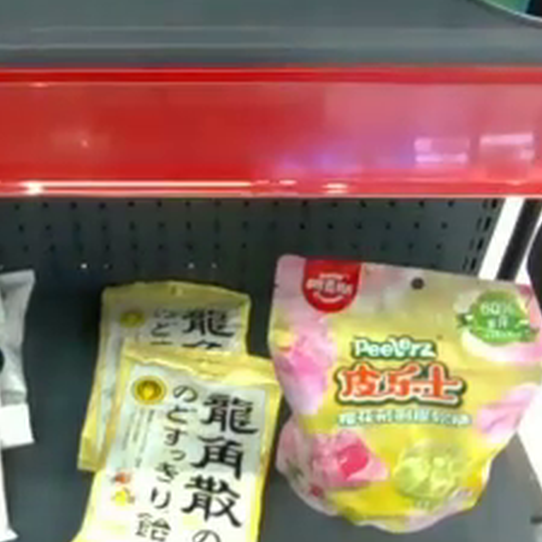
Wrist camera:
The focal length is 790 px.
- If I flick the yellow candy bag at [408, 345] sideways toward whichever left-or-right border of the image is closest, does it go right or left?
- right
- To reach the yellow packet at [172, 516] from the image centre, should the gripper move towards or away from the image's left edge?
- towards
